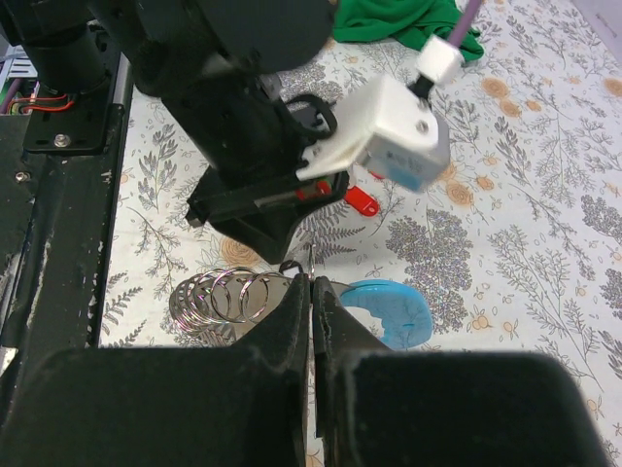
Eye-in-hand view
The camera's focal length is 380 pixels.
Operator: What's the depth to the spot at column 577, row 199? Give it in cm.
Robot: 43.1cm.
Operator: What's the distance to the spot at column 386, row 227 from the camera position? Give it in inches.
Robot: 14.9in.
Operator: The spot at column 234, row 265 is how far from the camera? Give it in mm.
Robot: 338mm.
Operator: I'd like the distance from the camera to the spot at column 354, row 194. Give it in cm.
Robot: 38.9cm.
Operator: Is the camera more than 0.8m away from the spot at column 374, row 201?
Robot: No.
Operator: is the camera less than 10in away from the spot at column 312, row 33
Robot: Yes.
